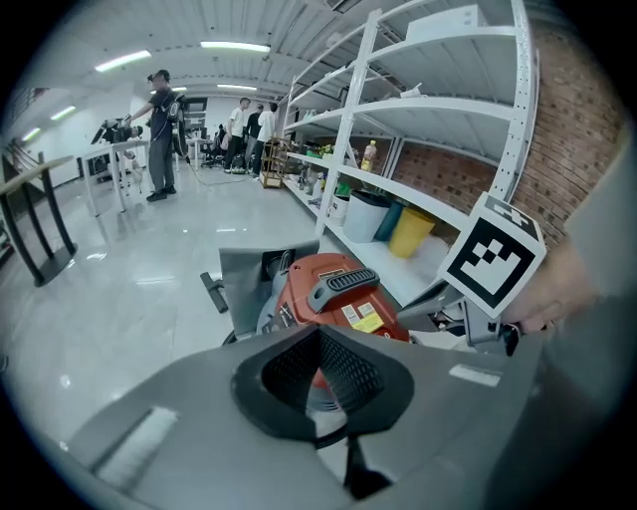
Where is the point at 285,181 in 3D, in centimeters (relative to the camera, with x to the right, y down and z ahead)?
(-52.0, -112.0, 219.6)

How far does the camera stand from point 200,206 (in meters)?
1.293

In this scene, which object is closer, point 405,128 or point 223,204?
point 405,128

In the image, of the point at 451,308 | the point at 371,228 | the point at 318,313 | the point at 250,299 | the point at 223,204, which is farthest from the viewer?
the point at 223,204

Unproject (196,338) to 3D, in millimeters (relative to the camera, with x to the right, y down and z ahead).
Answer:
(-471, 330, 441)

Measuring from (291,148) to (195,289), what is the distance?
2114 millimetres

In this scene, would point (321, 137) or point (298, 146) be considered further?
point (321, 137)

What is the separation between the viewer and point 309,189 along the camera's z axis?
1.771 metres

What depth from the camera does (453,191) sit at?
0.827 meters

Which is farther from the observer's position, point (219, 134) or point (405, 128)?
point (219, 134)

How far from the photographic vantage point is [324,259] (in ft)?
1.011

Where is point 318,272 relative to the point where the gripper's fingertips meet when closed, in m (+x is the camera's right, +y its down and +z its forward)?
(-0.007, -0.018, 0.163)

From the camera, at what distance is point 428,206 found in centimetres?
49.3

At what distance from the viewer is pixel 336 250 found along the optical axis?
1.157m

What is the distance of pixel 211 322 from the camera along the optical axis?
51.1 cm

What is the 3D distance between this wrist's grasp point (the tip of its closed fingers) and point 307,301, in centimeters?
11.8

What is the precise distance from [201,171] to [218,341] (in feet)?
12.317

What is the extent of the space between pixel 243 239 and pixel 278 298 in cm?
91.5

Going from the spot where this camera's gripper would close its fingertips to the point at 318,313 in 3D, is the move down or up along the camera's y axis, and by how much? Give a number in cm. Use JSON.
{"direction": "down", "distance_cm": 3.5}

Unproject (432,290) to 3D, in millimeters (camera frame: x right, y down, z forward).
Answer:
(163, 53, 182)

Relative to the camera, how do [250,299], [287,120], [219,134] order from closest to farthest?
[250,299]
[287,120]
[219,134]

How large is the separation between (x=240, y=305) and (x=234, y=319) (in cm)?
6.8

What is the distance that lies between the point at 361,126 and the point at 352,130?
38.0 cm

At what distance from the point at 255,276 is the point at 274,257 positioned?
2.64 inches

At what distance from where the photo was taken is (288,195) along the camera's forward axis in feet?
6.872

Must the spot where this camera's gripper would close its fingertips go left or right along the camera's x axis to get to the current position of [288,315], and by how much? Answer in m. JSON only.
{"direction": "left", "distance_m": 0.055}

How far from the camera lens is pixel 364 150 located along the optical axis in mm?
1463
